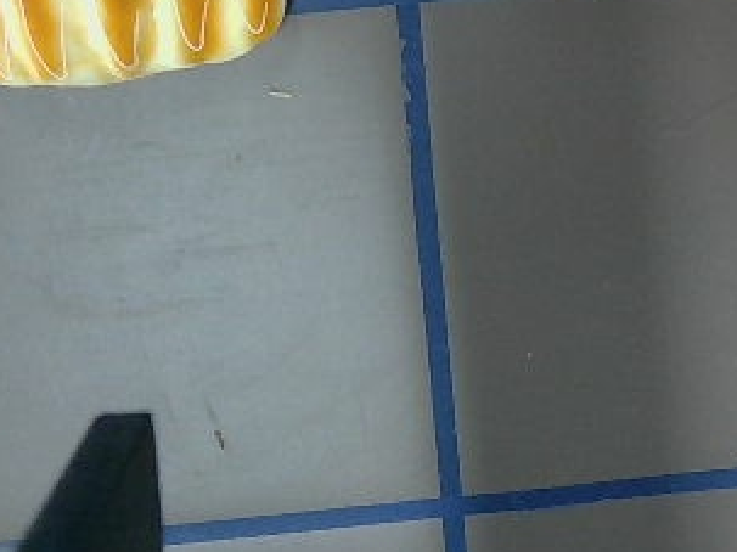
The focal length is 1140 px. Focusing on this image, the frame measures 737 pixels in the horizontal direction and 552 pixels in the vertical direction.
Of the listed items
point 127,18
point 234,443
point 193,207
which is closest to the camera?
point 127,18

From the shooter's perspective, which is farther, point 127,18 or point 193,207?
point 193,207

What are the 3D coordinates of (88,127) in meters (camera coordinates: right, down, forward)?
(-0.118, -0.063, 0.484)

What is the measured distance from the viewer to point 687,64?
47.1 centimetres

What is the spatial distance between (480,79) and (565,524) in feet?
0.70

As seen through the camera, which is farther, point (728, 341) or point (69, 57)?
point (728, 341)

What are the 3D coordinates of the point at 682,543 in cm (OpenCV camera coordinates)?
(14.7, 12.4, 54.2)

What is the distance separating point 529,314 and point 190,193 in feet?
0.52

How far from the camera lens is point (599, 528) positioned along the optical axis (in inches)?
21.27

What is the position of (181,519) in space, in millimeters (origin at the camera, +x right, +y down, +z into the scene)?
(-85, 110, 541)

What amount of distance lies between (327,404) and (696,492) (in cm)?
17.6

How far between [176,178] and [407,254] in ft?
0.34

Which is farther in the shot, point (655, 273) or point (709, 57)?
point (655, 273)

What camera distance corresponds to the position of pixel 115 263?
0.50 meters

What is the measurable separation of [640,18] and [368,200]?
13.9cm

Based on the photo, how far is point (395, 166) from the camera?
1.600 ft

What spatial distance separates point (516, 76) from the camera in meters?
0.47

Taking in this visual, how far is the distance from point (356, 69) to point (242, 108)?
5.1cm

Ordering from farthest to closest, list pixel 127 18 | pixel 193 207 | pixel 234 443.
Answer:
pixel 234 443
pixel 193 207
pixel 127 18

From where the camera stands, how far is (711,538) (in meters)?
0.54

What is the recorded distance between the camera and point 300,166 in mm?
488

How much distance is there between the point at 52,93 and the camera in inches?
18.89

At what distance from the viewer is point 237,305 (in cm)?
50.8
